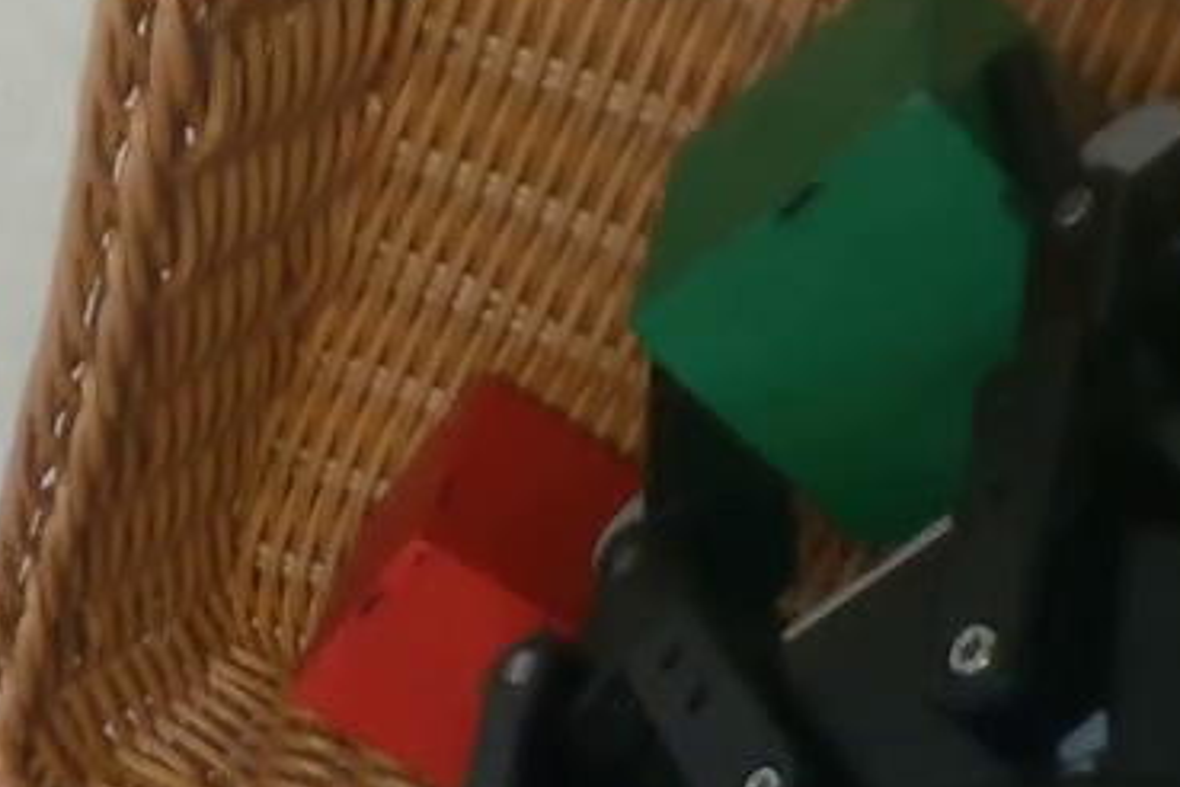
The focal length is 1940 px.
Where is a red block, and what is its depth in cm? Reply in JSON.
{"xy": [468, 561], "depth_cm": 31.1}
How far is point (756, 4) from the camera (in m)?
0.300
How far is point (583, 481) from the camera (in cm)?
34.2
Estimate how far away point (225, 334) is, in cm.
33.0
